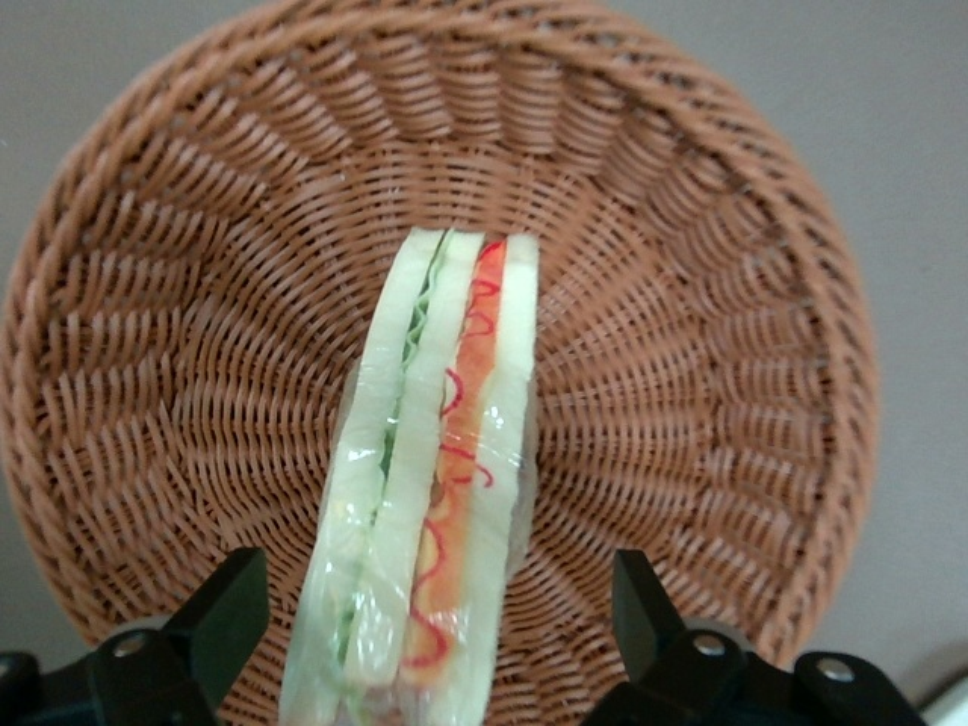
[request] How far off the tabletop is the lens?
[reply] Around 24.1 centimeters.
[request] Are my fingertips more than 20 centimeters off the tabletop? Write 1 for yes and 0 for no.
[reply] 0.
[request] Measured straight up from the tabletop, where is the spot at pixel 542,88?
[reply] Around 3.8 centimeters.
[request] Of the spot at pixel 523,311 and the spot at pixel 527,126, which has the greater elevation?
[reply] The spot at pixel 523,311.
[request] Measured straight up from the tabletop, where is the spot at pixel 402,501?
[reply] Around 10.1 centimeters.
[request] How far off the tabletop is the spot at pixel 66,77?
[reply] Around 0.0 centimeters.
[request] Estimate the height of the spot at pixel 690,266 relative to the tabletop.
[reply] Around 1.8 centimeters.
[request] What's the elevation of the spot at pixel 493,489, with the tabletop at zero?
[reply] Around 9.5 centimeters.
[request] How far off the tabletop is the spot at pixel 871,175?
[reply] Around 0.0 centimeters.
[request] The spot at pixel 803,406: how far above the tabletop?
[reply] Around 4.8 centimeters.
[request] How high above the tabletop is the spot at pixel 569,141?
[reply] Around 2.1 centimeters.
